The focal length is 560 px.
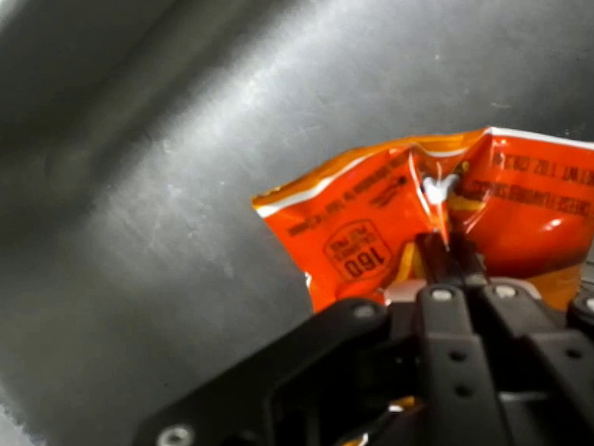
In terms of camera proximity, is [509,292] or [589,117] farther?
[589,117]

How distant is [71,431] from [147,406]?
45 millimetres

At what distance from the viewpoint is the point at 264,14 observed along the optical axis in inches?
11.24

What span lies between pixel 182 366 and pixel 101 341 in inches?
2.06

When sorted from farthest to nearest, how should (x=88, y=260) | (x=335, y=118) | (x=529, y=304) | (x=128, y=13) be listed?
(x=88, y=260) > (x=335, y=118) > (x=128, y=13) > (x=529, y=304)

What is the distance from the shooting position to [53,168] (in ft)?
1.06

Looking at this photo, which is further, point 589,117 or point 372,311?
point 589,117

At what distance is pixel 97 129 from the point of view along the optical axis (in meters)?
0.32

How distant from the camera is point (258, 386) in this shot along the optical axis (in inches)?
3.86

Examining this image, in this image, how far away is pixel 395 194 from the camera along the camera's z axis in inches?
6.17

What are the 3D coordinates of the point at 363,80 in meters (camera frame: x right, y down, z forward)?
(0.035, -0.074, 0.288)

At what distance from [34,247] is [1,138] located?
0.213ft

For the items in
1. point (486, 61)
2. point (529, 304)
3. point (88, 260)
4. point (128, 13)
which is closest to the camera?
point (529, 304)

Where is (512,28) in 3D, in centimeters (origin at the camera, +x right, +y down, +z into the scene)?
(10.4, -9.4, 26.0)

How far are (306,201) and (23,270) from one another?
0.644 feet

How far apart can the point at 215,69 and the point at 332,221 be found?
171mm

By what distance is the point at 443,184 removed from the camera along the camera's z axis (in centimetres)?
15.4

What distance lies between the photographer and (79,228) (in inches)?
13.07

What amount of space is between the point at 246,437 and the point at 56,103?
9.25 inches

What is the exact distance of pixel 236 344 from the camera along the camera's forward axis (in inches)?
14.01

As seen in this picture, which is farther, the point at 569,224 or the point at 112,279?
the point at 112,279

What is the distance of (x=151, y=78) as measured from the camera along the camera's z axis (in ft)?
1.00

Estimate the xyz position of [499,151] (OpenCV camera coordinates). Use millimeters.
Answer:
(55, -20, 148)
